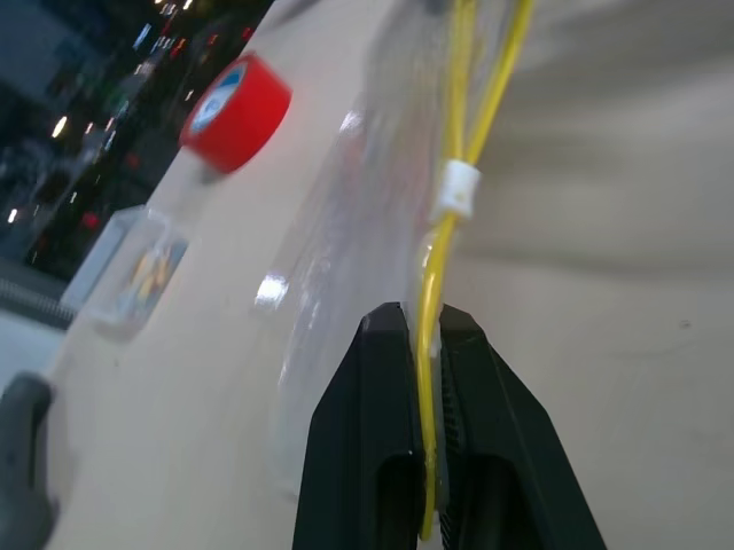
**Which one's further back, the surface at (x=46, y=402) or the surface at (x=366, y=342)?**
The surface at (x=46, y=402) sits farther back.

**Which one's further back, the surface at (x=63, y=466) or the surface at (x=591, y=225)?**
The surface at (x=63, y=466) sits farther back.

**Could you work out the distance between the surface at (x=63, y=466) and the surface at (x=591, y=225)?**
It comes to 39.4 centimetres.

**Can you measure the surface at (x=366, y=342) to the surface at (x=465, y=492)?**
About 2.6 centimetres.

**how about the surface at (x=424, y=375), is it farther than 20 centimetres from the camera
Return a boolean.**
false

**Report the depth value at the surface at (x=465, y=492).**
Somewhere near 6.1 centimetres.

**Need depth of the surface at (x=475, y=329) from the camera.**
Approximately 7.5 centimetres.

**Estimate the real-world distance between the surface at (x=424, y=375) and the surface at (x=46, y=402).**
About 47.2 centimetres apart.

